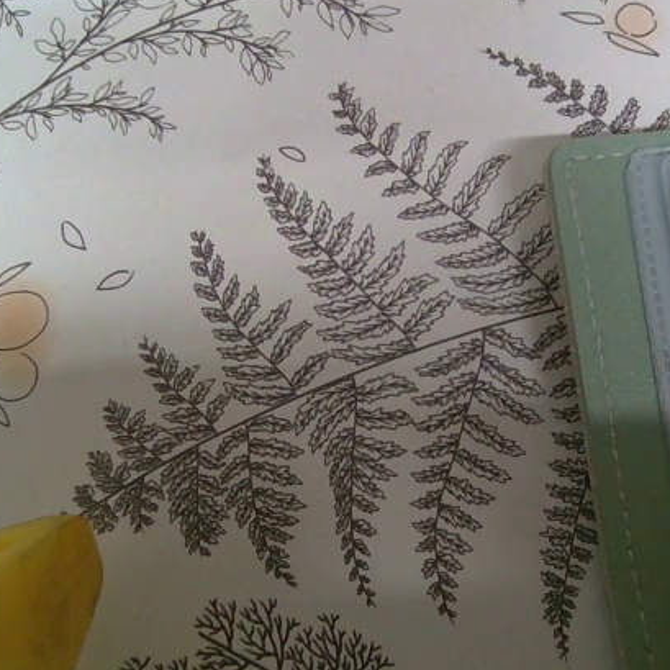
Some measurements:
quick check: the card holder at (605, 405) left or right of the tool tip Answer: Right
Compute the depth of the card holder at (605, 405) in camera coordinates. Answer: About 3.9 inches
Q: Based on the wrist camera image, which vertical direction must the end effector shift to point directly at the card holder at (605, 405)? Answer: Up
